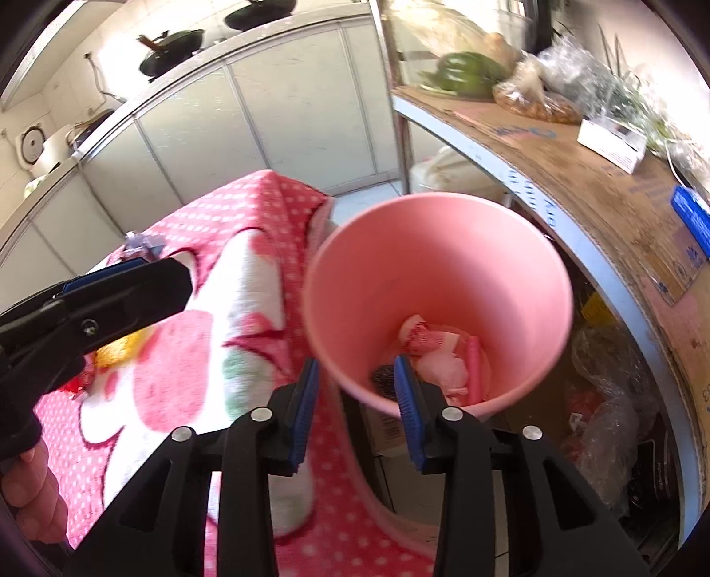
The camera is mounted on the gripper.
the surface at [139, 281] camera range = 0.066 m
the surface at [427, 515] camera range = 0.404 m
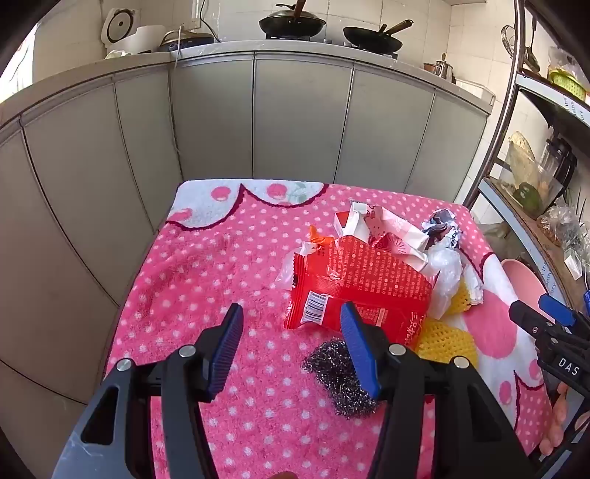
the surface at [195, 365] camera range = 0.069 m
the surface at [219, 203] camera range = 0.298 m
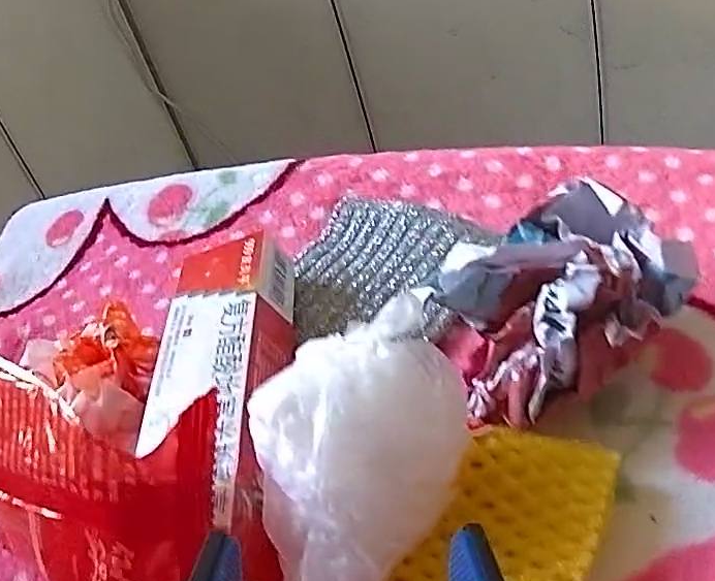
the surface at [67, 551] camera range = 0.150 m
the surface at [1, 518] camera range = 0.169 m
